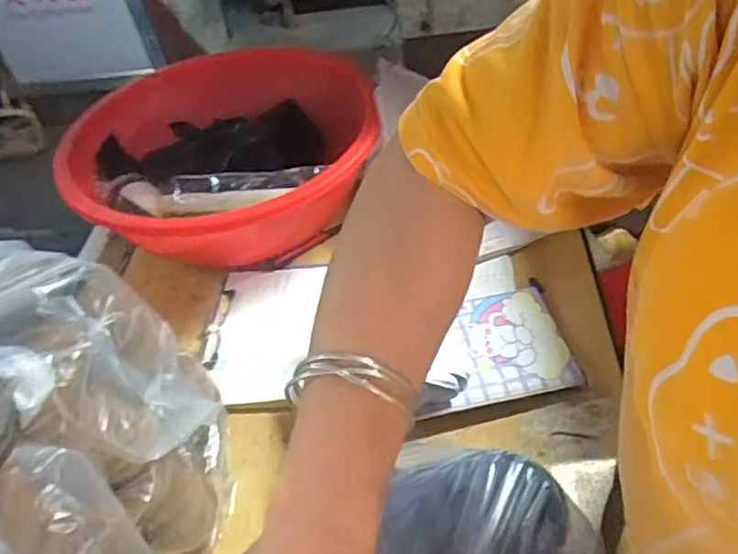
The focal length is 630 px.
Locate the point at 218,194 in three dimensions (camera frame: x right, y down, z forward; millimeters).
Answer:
(-191, -105, 816)

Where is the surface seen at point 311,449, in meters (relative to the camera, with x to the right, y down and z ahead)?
(-0.025, 0.077, 0.280)

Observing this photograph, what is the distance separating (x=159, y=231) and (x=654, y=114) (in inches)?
22.35

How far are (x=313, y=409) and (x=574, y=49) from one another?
0.188 m

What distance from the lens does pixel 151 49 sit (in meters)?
2.657

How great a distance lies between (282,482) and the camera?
0.282 m

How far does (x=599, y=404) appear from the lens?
61.2cm

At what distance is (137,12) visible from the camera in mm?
2525

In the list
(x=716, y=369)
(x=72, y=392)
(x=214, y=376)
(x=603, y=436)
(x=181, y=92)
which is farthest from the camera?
(x=181, y=92)

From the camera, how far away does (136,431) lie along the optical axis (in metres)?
0.478

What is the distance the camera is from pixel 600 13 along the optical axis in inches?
9.40

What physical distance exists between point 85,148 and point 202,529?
2.169 feet

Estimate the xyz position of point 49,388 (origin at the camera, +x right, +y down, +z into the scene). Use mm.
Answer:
(-201, 70, 409)

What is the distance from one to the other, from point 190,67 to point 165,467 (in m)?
0.661

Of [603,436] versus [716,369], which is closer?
[716,369]

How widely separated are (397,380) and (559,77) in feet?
0.490

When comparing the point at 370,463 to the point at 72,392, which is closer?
the point at 370,463

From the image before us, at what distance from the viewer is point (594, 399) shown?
615 millimetres

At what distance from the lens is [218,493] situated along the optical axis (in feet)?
1.971

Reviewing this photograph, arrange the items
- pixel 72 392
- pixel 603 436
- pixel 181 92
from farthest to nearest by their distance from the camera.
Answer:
1. pixel 181 92
2. pixel 603 436
3. pixel 72 392

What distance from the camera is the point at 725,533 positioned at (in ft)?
0.795

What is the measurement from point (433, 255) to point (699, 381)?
13.6 centimetres

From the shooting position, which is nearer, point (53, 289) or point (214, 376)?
point (53, 289)
